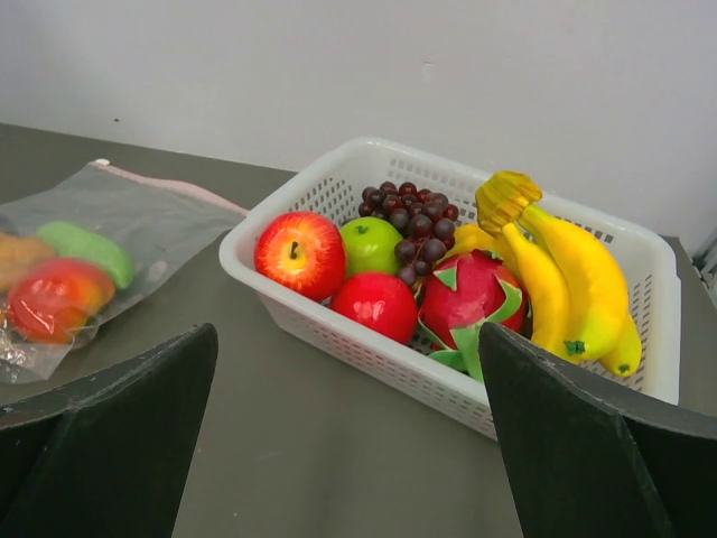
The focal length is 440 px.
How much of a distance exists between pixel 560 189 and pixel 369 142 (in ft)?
0.887

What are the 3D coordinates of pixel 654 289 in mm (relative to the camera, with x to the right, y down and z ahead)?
(255, 15, 374)

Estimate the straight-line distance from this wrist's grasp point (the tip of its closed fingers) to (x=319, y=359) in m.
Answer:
0.272

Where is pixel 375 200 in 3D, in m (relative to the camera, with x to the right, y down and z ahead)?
(0.018, -0.076, 0.463)

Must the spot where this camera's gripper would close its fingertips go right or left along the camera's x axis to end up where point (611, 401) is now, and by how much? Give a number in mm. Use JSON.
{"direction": "right", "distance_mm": 52}

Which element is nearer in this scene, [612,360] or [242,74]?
[612,360]

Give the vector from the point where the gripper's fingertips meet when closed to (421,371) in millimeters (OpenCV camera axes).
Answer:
(46, 45, 142)

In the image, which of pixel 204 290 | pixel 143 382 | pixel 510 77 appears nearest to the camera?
pixel 143 382

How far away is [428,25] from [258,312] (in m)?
0.361

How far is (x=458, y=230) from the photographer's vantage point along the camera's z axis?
458 millimetres

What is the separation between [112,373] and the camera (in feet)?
0.317

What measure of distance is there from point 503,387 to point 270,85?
21.06 inches

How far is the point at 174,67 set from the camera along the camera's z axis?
0.568m

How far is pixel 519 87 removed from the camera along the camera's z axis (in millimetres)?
504

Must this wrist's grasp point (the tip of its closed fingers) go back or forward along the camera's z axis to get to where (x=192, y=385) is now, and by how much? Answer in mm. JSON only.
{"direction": "back", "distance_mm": 23}

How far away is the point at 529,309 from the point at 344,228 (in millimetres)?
189

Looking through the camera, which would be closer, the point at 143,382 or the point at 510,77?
the point at 143,382

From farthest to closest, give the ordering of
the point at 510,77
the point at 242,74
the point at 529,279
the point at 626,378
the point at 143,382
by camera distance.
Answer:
the point at 242,74
the point at 510,77
the point at 529,279
the point at 626,378
the point at 143,382

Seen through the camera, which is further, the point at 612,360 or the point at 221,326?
the point at 221,326

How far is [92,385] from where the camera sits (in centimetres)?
9.0

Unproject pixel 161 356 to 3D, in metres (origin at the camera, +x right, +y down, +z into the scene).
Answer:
(-0.048, 0.021, 0.108)

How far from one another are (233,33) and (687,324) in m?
0.623

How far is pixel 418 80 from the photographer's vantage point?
52.0 cm

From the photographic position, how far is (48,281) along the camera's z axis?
0.365 metres

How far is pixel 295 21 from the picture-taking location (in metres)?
0.502

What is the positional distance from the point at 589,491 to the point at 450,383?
206mm

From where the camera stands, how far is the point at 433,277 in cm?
39.5
